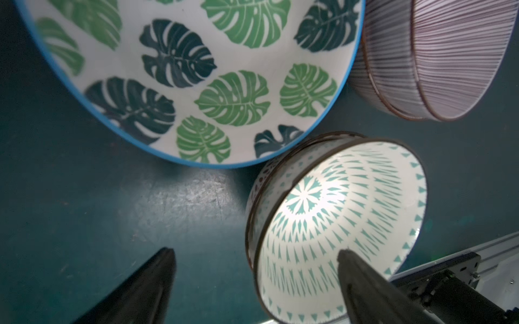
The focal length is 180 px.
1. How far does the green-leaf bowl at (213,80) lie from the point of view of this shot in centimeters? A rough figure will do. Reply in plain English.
The green-leaf bowl at (213,80) is at a depth of 11 cm.
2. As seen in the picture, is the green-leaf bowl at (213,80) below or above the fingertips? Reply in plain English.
The green-leaf bowl at (213,80) appears above the fingertips in the picture.
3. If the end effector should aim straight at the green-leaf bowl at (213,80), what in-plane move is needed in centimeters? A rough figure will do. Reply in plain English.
You point straight at the green-leaf bowl at (213,80) after moving 3 cm left and 8 cm up.
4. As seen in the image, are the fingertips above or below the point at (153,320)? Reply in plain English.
In the image, the fingertips are above the point at (153,320).
